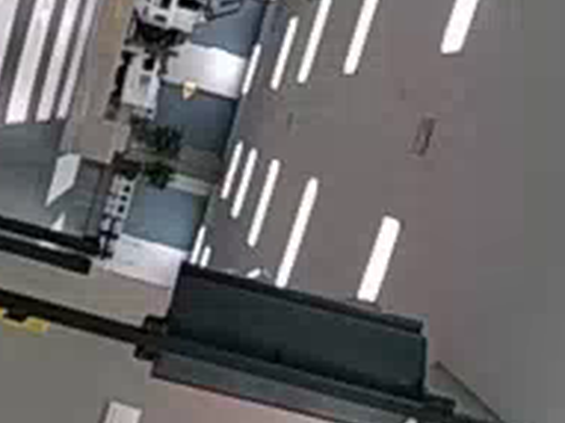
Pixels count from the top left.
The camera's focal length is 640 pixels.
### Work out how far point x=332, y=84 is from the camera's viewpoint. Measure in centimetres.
692.7

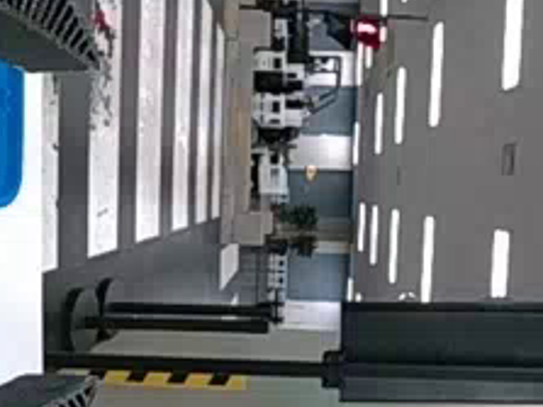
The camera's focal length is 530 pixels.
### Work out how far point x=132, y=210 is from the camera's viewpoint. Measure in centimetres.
309.2

